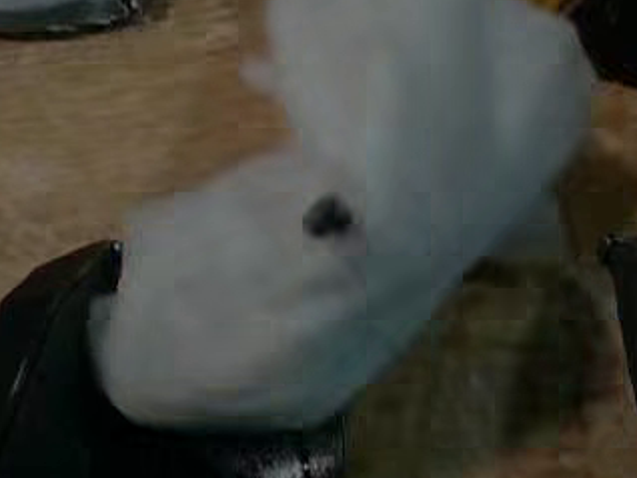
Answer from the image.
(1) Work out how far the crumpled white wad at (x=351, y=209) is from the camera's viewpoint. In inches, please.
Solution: About 3.2 inches.
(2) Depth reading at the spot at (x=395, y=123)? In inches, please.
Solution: About 3.2 inches.
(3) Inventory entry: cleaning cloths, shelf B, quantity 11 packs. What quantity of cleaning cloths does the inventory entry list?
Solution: The entry lists 11 packs of cleaning cloths.
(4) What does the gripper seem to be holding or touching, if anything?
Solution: It seems to be holding or touching a soft-looking, whitish bundle with a dark spot on it.
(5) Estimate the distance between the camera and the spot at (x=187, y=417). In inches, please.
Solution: About 3.5 inches.
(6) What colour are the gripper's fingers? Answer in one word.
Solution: Black
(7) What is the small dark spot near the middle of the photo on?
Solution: The small dark spot is on the large pale object.
